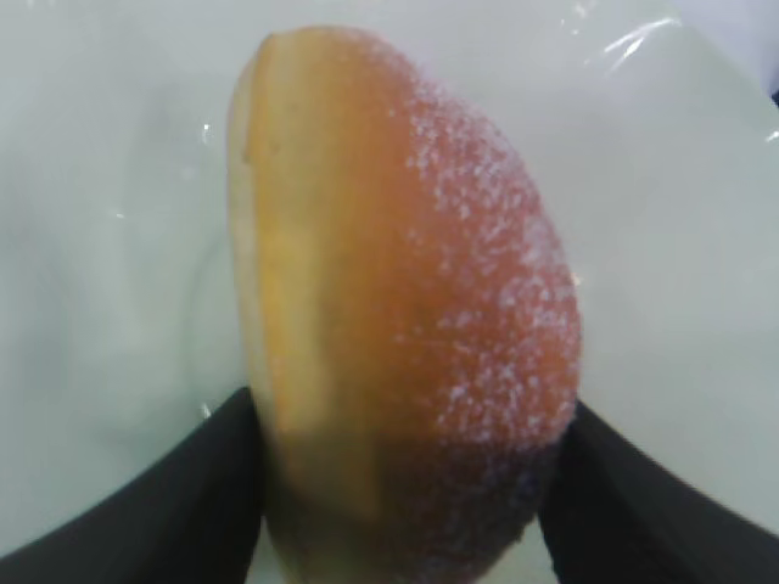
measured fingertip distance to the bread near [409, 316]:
4.3 centimetres
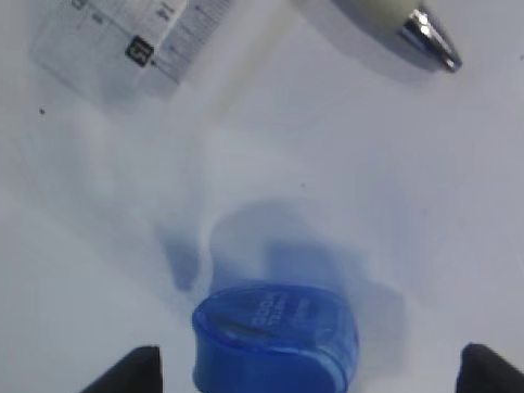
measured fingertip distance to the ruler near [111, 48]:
9.0 centimetres
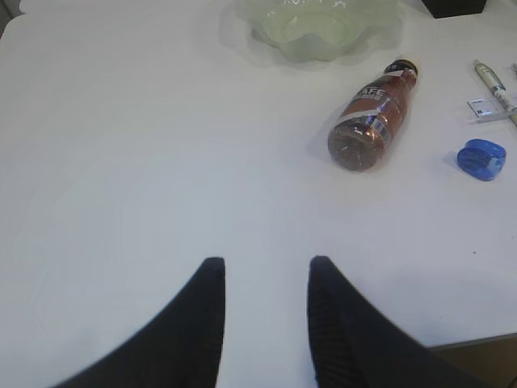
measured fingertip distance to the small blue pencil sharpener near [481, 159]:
34.8 centimetres
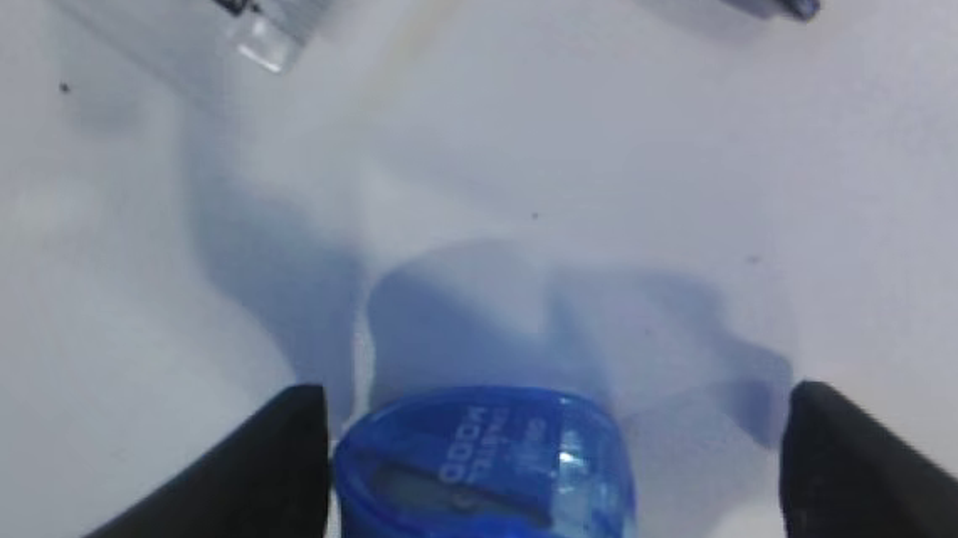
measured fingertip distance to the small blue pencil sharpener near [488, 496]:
2.5 centimetres
